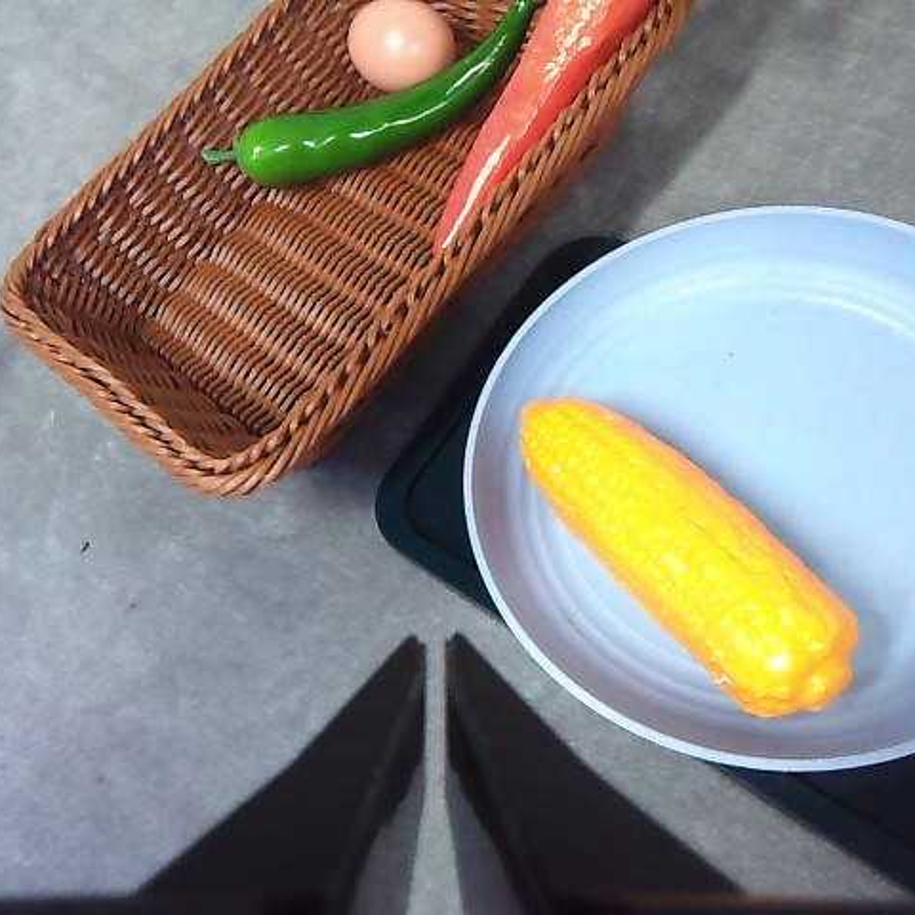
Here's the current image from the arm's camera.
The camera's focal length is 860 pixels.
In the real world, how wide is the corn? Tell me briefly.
1.7 inches or so.

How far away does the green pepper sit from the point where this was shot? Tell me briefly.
Close to 15.8 inches.

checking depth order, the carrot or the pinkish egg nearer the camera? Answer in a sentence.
That's the carrot.

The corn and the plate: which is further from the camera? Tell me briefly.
The plate, by depth.

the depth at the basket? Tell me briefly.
16.1 inches or so.

